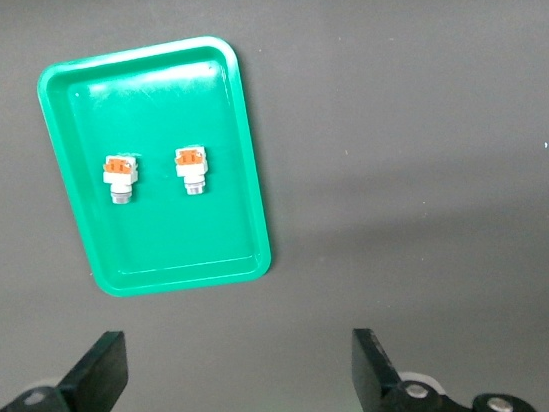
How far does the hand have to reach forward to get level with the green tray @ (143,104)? 376 mm in the pointing direction.
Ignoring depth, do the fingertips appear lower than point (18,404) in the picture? No.
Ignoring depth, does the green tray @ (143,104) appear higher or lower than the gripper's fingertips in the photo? In the photo, the green tray @ (143,104) appears higher than the gripper's fingertips.
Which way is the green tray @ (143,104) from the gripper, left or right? It's left for the green tray @ (143,104).
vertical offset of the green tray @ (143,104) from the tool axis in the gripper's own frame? The gripper should go 172 mm up.
